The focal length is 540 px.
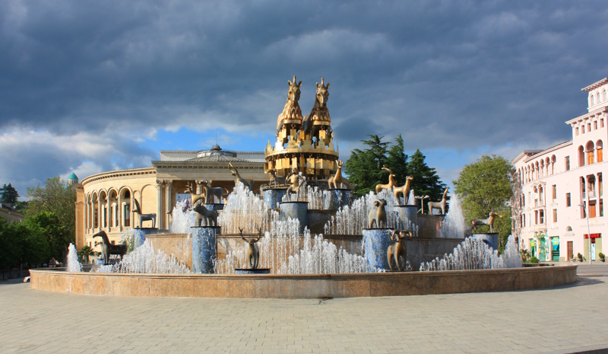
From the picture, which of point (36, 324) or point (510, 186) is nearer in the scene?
point (36, 324)

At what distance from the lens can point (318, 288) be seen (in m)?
14.2

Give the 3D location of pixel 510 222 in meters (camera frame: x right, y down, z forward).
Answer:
(26.97, 5.96, 70.38)

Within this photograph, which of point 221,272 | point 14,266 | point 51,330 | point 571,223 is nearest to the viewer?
point 51,330

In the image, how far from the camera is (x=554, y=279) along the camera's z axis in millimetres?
17766

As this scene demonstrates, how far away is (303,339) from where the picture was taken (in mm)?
9352

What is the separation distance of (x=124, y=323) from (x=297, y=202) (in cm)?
1167

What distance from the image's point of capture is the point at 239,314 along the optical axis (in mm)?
11938

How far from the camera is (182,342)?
9.22m

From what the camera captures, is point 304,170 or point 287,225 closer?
point 287,225

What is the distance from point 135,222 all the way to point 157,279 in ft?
177

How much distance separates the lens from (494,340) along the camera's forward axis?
9219mm

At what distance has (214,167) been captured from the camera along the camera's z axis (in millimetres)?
72625

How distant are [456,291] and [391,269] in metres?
2.68

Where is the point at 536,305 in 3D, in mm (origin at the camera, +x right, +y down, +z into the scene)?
(5632, 3105, 13016)

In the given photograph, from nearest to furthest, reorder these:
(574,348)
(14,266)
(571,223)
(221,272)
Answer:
(574,348), (221,272), (14,266), (571,223)

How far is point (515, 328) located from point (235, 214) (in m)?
14.6

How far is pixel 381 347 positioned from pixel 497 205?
60.2 meters

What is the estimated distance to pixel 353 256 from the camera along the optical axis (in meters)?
18.8

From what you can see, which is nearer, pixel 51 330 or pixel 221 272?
pixel 51 330

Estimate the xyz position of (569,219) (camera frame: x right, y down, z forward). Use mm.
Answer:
(28755, 4607, 58281)

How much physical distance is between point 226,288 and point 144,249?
303 inches

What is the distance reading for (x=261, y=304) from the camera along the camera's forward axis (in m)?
13.3
